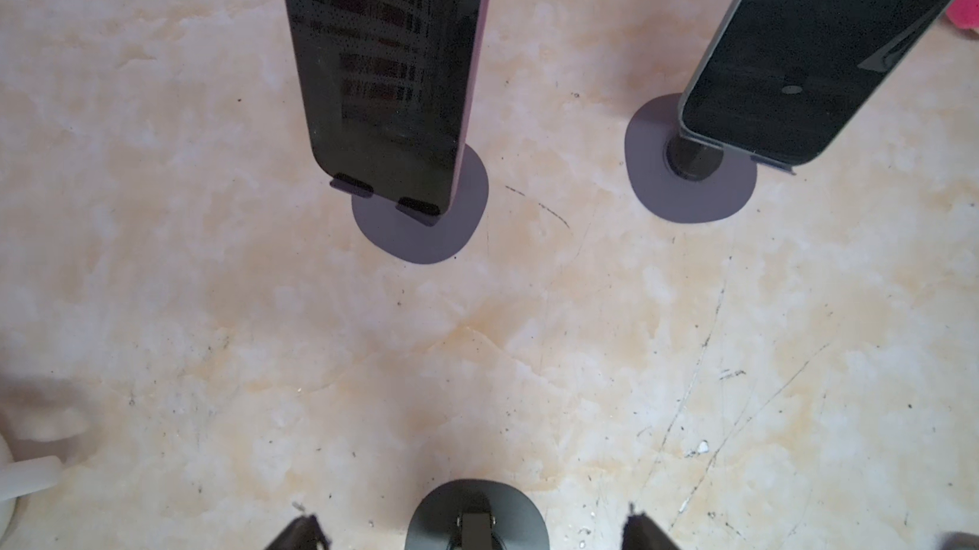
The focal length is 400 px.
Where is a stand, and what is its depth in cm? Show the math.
Position in the image: (693, 182)
Edge pixels: (629, 122), (733, 213)
Span in the image = √((733 − 629)² + (213 − 122)²) = 138 px
Physical span ≈ 8.5 cm
Depth = focal length × physical span / span in the image = 400 × 8.5 / 138 = 24.6 cm
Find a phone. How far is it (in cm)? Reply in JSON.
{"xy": [385, 22], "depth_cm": 13.6}
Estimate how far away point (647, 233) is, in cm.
25.3
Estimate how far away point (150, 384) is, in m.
0.243
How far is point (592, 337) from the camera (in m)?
0.245
